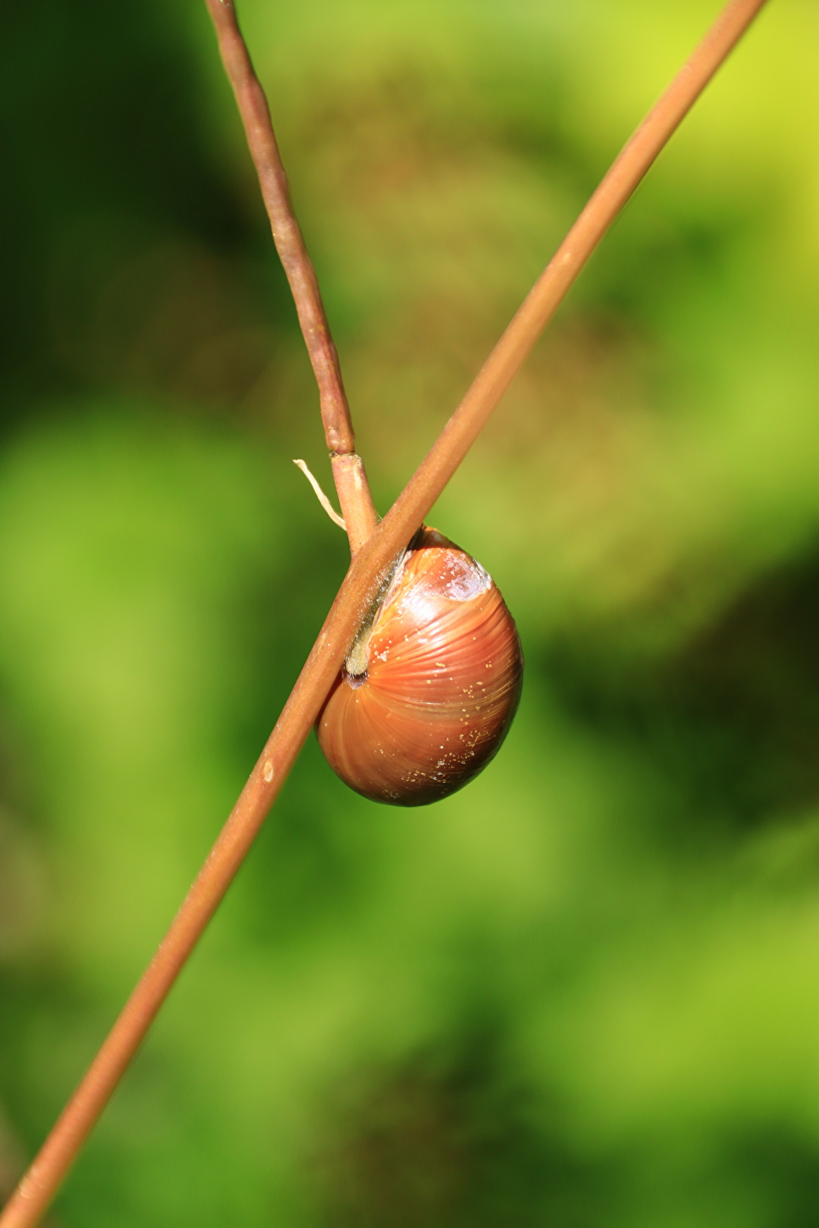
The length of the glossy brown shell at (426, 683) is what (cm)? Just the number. 1.9
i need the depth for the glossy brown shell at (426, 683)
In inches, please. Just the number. 4.3
